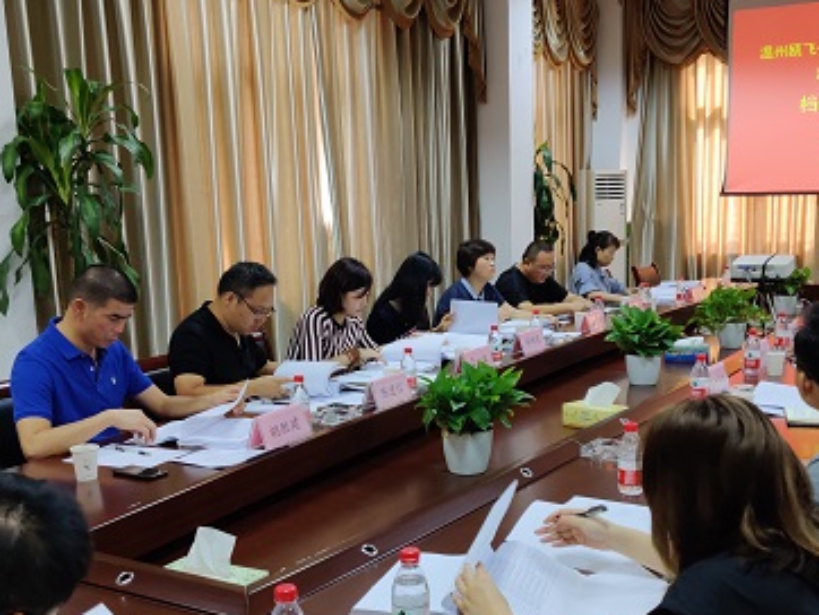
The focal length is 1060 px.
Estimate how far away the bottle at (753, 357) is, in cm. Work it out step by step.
Edges: (753, 328), (751, 386)
Actual span ≈ 21.9 cm
Apparent span = √((753 - 751)² + (386 - 328)²) = 58 px
Depth = focal length · actual span / apparent span = 1060 · 21.9 / 58 = 400.2 cm
